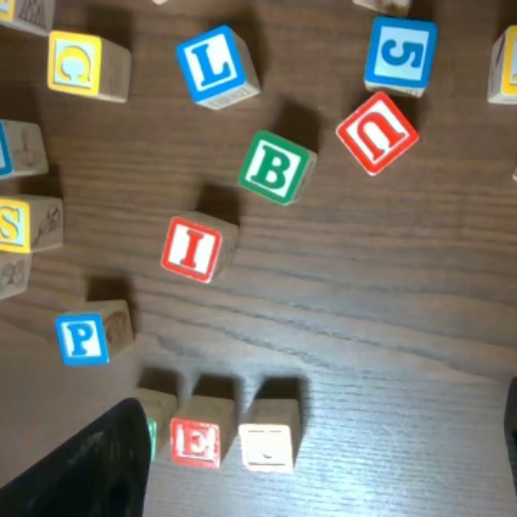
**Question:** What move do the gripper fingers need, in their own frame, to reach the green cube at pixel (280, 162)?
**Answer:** 17 mm to the left, then 16 mm up, then 163 mm forward

